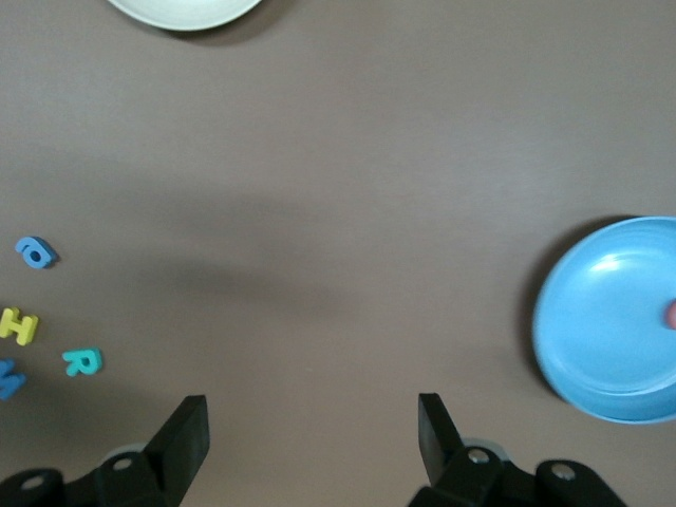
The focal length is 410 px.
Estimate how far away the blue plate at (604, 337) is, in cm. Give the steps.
Real span ≈ 18.3 cm
Edges: (604, 228), (604, 418)
Span in the image = 418 − 228 = 190 px
Distance from the camera = focal length × real span / span in the image = 410 × 18.3 / 190 = 39.5 cm
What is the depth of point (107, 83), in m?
0.378
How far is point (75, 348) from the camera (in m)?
0.419
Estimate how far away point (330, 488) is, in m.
0.433
